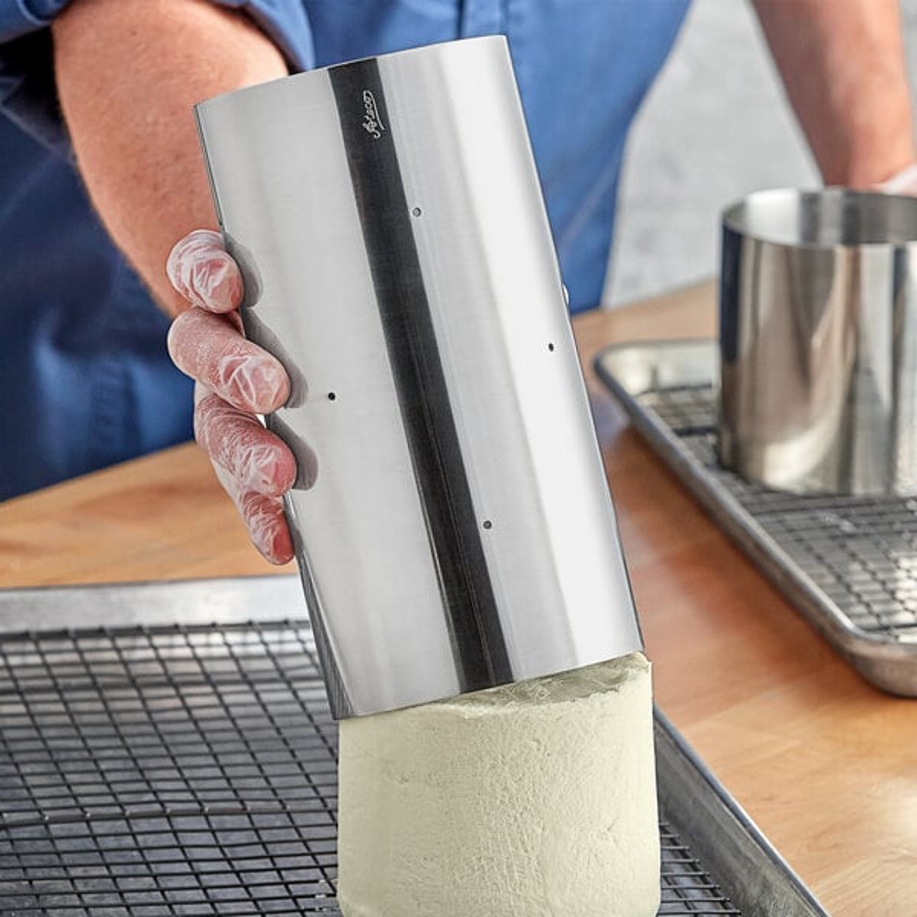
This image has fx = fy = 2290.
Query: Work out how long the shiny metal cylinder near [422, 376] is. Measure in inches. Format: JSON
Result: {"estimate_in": 7.1}
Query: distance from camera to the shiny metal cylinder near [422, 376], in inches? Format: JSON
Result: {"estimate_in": 25.3}
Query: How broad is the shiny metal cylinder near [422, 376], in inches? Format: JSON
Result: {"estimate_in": 3.5}
